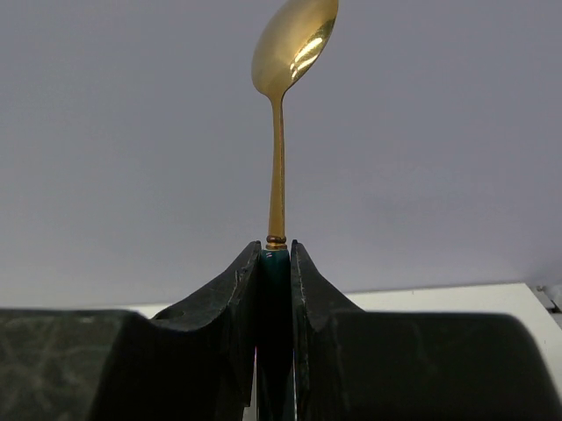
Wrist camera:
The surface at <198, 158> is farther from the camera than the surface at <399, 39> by 48 mm.
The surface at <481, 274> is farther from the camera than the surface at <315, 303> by 270 mm.
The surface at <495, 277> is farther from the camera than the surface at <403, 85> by 113 mm.
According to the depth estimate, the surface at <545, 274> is 355 mm from the camera.
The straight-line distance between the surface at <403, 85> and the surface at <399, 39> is 31 mm.
